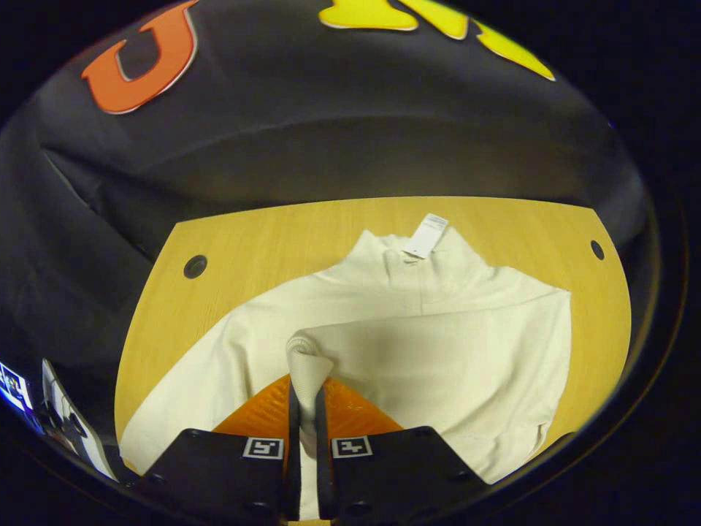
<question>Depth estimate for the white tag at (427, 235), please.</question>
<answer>35.7 cm</answer>
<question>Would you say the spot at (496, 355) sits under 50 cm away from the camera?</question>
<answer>yes</answer>
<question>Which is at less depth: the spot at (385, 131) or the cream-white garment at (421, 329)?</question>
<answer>the cream-white garment at (421, 329)</answer>
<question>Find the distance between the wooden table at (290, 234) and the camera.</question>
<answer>40.2 cm</answer>
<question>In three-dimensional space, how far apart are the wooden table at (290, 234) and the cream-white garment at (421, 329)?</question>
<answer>27.9 cm</answer>
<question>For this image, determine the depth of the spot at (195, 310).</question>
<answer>32.2 cm</answer>
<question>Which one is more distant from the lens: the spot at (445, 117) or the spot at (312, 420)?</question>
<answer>the spot at (445, 117)</answer>
